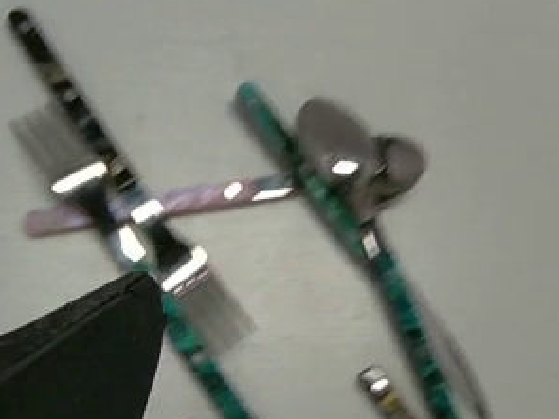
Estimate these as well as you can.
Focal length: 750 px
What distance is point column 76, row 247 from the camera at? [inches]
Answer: 15.4 in
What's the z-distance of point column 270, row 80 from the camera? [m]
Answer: 0.433 m
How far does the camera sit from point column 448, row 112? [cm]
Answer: 44.7 cm
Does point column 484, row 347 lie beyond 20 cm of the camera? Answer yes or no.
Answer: Yes
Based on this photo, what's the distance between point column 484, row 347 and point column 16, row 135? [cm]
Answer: 27.4 cm
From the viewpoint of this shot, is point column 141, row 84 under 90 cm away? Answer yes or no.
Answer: Yes
